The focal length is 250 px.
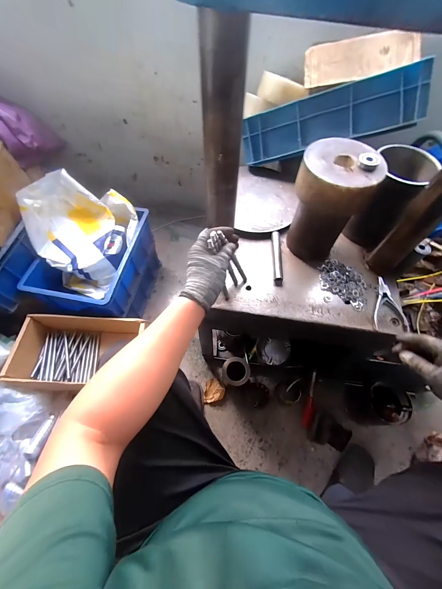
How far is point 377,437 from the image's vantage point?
2.705 feet

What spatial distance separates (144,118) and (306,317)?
996 millimetres

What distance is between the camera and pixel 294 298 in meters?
0.569

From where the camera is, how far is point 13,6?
78.0 cm

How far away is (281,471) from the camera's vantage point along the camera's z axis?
0.777 metres

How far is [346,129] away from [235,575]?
83.5cm

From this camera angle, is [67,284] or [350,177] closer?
[350,177]

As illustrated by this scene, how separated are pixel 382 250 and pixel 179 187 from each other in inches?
36.82

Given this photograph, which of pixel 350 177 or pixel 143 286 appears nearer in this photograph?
pixel 350 177

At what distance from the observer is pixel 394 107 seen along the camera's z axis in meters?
0.581

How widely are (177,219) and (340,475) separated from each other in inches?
48.32

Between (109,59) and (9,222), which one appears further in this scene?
(109,59)

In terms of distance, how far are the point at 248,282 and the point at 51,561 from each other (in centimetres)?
50.1

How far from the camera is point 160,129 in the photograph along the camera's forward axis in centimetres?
101.5

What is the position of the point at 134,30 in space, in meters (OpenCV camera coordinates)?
(-0.274, -0.840, 0.795)

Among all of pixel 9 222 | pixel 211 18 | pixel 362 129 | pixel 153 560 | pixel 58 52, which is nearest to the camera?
pixel 153 560

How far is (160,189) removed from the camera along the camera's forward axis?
3.937 ft

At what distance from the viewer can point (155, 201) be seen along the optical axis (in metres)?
1.241

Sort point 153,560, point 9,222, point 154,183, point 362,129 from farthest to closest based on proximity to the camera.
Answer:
1. point 154,183
2. point 9,222
3. point 362,129
4. point 153,560

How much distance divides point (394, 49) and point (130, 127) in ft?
2.921

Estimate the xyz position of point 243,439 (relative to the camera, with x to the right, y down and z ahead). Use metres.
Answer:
(0.072, 0.473, 0.814)

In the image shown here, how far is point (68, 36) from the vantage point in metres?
0.820

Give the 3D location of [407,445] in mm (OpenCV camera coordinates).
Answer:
(599, 484, 802)
